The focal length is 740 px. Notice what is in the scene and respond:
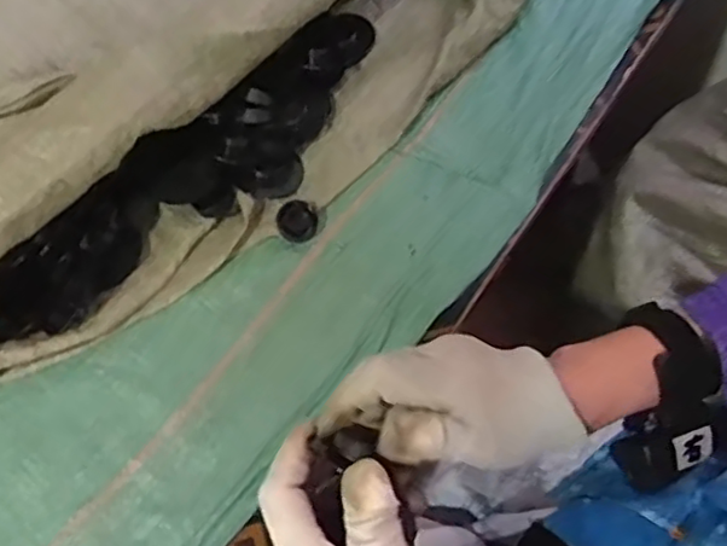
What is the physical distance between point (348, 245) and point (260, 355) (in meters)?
0.10

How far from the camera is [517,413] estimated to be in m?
0.37

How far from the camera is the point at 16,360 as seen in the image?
18.01 inches

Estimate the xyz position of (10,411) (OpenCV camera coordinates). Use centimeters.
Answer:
(-22.7, 8.9, 47.5)

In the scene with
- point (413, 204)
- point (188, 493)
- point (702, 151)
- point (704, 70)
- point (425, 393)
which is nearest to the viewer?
point (425, 393)

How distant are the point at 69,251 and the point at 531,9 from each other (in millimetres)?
379

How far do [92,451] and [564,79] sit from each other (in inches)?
16.12

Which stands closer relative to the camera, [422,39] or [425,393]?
[425,393]

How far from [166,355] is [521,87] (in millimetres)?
312

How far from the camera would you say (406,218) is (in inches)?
19.94

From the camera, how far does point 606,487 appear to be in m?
0.43

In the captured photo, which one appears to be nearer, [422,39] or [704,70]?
[422,39]

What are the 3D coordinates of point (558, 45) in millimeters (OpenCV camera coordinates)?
(143, -167, 543)

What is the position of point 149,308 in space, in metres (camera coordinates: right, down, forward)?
(-0.143, 0.024, 0.493)

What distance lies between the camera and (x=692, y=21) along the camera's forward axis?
812mm

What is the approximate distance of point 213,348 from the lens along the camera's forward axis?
18.97 inches

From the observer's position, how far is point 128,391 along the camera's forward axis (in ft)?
1.55

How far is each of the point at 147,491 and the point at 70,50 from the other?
29.7 centimetres

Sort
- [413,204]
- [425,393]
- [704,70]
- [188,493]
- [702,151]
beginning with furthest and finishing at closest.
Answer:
[704,70] → [702,151] → [413,204] → [188,493] → [425,393]

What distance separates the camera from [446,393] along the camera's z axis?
1.214ft

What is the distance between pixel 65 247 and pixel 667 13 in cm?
47.0

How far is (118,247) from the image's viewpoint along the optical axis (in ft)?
1.65

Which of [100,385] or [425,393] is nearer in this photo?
[425,393]
